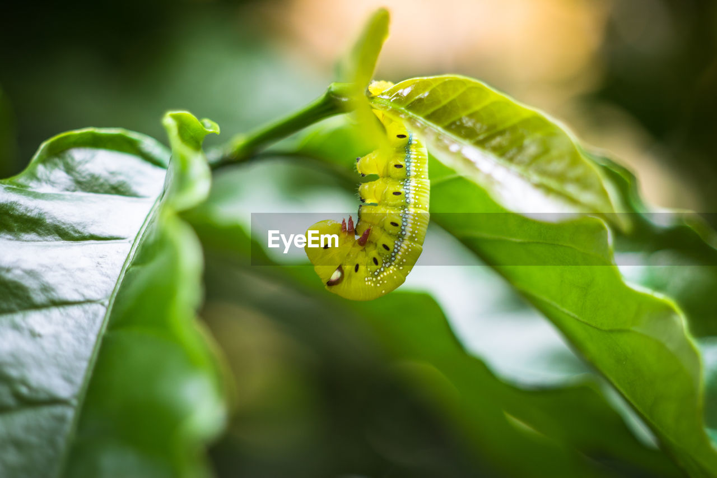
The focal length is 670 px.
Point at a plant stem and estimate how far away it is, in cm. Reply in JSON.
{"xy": [283, 126], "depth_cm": 12.4}
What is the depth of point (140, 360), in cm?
8.8
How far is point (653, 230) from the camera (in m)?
0.154
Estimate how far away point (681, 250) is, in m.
0.152
